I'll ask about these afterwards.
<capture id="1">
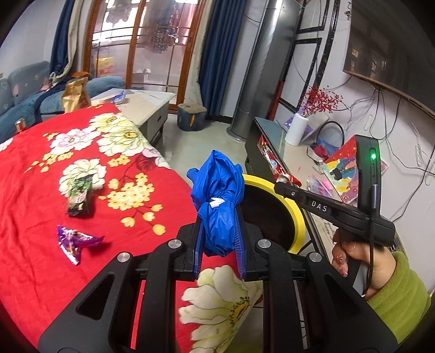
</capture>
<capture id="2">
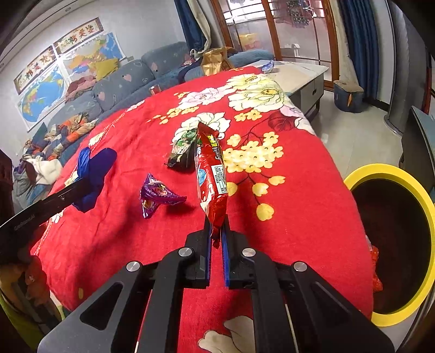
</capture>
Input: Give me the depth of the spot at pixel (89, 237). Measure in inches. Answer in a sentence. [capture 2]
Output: The camera sees the spot at pixel (89, 237) at a depth of 7.4 inches.
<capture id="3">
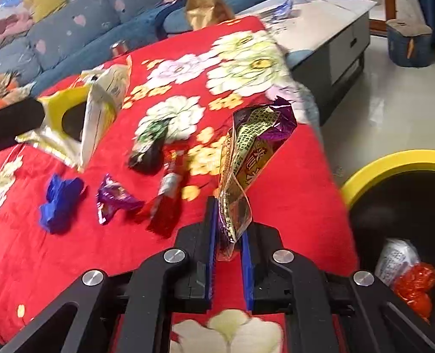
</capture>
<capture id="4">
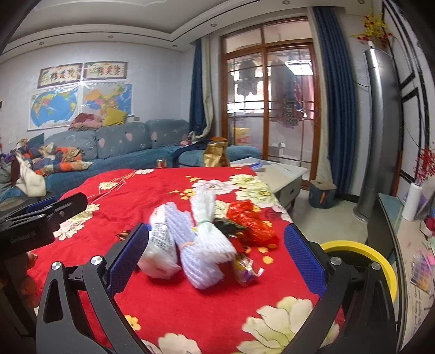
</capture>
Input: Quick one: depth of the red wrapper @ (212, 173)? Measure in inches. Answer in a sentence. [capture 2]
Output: The depth of the red wrapper @ (212, 173) is 4.7 inches.
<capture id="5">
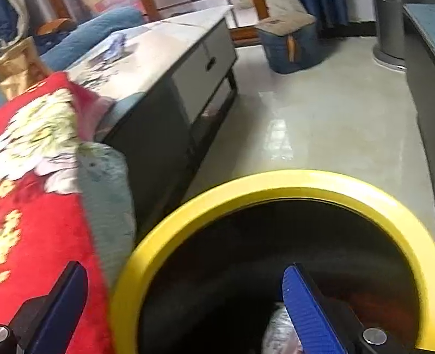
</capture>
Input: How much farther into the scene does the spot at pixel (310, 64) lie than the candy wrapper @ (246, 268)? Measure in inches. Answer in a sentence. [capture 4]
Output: Measured from the camera, the spot at pixel (310, 64) sits behind the candy wrapper @ (246, 268) by 58.1 inches.
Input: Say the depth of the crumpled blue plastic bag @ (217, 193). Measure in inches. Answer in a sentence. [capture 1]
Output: Along the camera's viewing axis, the crumpled blue plastic bag @ (217, 193) is 4.7 inches out.
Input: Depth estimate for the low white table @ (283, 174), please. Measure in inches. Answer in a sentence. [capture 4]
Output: In camera coordinates, the low white table @ (283, 174) has a depth of 49.8 inches.
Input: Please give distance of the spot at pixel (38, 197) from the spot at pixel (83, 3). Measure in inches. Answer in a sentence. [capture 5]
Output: distance from the spot at pixel (38, 197) to the spot at pixel (83, 3) is roughly 104.9 inches
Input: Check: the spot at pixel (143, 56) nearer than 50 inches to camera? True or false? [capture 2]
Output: false
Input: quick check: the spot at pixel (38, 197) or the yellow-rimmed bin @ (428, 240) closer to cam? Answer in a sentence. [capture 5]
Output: Between the spot at pixel (38, 197) and the yellow-rimmed bin @ (428, 240), the one that comes first in depth is the yellow-rimmed bin @ (428, 240).
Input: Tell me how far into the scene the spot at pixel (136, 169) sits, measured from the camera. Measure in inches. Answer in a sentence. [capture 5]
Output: The spot at pixel (136, 169) is at a depth of 33.6 inches.
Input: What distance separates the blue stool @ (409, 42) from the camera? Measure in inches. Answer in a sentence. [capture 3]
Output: From the lens, the blue stool @ (409, 42) is about 41.8 inches away.
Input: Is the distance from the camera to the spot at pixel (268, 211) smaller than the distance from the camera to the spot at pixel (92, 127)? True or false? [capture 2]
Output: true
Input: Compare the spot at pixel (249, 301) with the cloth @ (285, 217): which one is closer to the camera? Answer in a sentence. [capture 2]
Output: Measured from the camera, the closer of the spot at pixel (249, 301) and the cloth @ (285, 217) is the spot at pixel (249, 301).
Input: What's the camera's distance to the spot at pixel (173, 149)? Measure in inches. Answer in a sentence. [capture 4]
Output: In camera coordinates, the spot at pixel (173, 149) has a depth of 97.0 inches.
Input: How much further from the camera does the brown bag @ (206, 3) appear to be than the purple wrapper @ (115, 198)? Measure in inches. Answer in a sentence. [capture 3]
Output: The depth of the brown bag @ (206, 3) minus the depth of the purple wrapper @ (115, 198) comes out to 24.7 inches.
